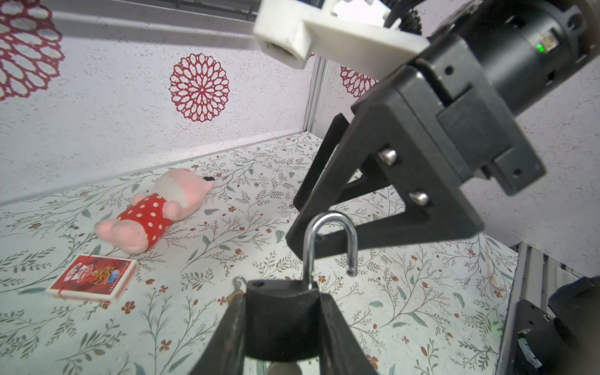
[request] Is the silver steel shackle at (309, 253) more remote from the camera than the red polka-dot dress at (155, 215)?
[reply] no
[request] How far away from the viewer does pixel (120, 13) sit? In millimetres, please.
[reply] 413 mm
[request] I need to know: is pixel (451, 44) nearer the camera than pixel (159, 54) is?
[reply] yes
[request] Tell me how far into the scene pixel (173, 158) sits, measured from the camera. In millimetres, please.
[reply] 624 mm
[request] Let me know whether pixel (43, 117) is farther from the camera than 760 mm.
[reply] no
[request] pixel (192, 334) or pixel (145, 173) nearer to camera
[reply] pixel (192, 334)
